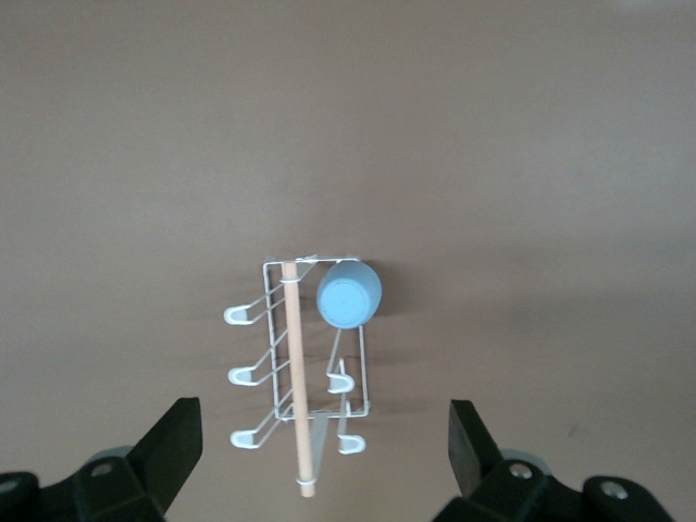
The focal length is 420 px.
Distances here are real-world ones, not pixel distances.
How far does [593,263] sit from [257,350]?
0.485 metres

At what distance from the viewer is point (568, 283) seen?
57.8 centimetres

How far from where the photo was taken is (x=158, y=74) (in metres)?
0.568

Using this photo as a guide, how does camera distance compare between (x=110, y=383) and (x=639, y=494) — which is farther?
(x=110, y=383)

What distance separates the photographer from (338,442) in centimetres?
61.9

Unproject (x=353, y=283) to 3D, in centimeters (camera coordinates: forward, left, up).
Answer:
(43.2, -0.3, -1.8)

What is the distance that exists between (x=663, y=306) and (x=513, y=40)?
413 millimetres

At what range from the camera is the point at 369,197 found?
576 millimetres

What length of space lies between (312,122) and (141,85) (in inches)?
9.44

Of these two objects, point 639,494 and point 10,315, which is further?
point 10,315

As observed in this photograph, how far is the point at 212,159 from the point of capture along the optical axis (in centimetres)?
57.8

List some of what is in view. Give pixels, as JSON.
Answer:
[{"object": "cup holder", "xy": [285, 371]}]

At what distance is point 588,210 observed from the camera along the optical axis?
565 mm

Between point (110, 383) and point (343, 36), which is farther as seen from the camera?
point (110, 383)

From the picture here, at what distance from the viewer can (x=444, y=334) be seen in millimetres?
594

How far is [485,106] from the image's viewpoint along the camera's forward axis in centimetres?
55.5

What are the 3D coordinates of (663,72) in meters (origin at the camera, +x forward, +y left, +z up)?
(0.542, -0.405, 0.250)

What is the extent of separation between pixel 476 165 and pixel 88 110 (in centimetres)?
53.7
